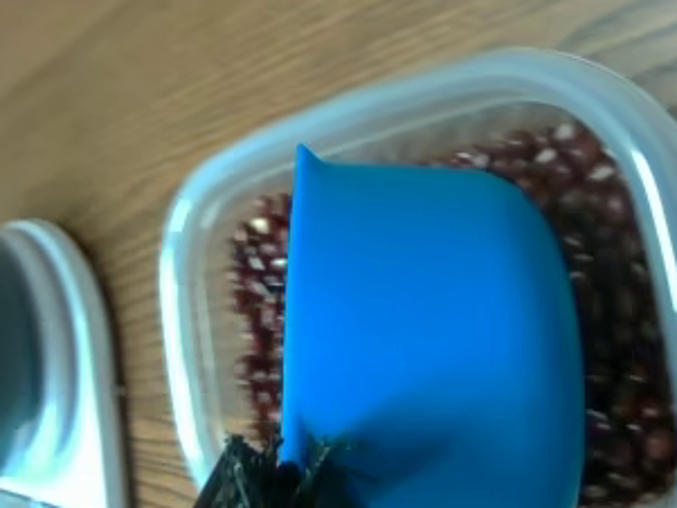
real distance the point at (x=264, y=41) to the point at (x=115, y=127)	12 cm
the point at (x=565, y=241) depth from viewpoint	17 cm
camera-nearest of the point at (x=115, y=127) and the point at (x=32, y=77)	The point at (x=115, y=127)
foreground pick, the point at (x=567, y=19) vs the point at (x=585, y=68)	The point at (x=585, y=68)
